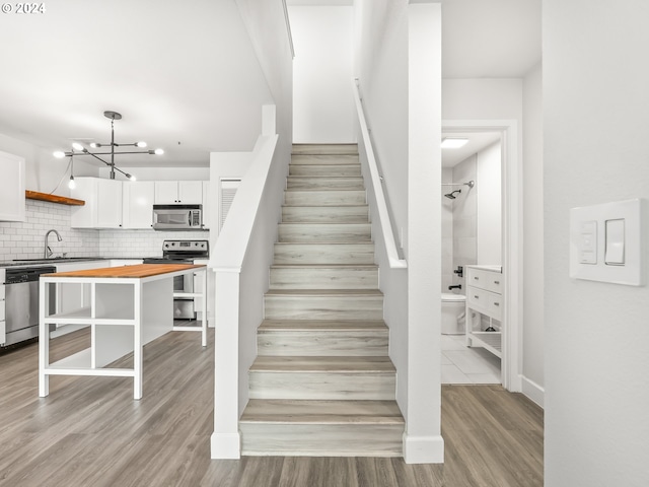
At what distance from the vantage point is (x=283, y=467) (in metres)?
1.83

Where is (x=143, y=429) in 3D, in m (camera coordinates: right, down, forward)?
(-1.12, 1.15, 2.20)

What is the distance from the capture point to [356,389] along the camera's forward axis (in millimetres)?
2154

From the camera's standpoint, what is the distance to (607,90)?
1.80ft

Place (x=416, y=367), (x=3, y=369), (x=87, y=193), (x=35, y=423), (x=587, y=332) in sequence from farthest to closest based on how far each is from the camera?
(x=87, y=193) → (x=3, y=369) → (x=35, y=423) → (x=416, y=367) → (x=587, y=332)

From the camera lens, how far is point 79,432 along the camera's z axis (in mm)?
2166

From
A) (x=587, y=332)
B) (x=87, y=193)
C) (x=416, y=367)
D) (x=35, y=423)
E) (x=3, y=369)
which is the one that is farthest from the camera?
(x=87, y=193)

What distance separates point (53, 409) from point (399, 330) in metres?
2.46

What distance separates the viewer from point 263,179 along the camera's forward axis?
8.28 feet

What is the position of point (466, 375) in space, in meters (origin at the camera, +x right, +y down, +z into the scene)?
(1.26, 1.17, 3.14)

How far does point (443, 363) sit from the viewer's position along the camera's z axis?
3.48 m

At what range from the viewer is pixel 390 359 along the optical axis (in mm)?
2314

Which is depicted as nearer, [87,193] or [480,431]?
[480,431]

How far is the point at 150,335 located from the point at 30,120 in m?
3.07

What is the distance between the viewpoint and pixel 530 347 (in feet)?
8.93

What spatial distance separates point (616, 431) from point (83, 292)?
5960 mm

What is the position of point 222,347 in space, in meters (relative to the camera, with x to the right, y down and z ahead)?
(-0.54, 0.55, 1.89)

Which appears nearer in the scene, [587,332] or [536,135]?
[587,332]

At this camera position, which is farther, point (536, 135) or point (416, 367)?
point (536, 135)

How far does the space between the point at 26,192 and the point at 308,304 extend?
444 cm

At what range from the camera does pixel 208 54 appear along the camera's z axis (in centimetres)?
291

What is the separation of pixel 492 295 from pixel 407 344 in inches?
72.0

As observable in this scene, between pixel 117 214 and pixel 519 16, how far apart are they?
6.07 metres
